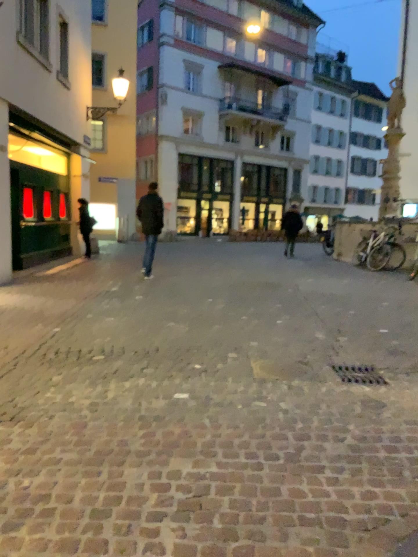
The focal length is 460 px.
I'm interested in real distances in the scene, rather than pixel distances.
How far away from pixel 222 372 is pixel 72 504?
74.5 inches

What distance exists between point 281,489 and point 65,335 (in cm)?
324

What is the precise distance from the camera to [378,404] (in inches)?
124

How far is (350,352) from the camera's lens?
4.38 metres

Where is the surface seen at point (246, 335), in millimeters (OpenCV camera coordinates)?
(401, 663, 4902)

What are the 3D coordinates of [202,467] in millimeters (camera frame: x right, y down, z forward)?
(-28, 985, 2336)

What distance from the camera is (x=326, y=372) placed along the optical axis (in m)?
3.83

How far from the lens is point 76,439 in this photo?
8.63ft

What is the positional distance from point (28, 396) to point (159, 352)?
1.31 metres

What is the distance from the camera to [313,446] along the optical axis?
8.44 feet

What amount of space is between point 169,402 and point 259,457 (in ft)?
2.94

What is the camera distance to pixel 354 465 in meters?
2.37

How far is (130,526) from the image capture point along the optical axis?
1912mm

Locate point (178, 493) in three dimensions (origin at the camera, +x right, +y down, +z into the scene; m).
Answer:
(-0.14, 1.02, 2.13)

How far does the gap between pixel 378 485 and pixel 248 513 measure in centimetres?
67

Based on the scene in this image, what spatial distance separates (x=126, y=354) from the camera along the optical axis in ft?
13.8

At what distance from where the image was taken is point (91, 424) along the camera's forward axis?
2.82 meters
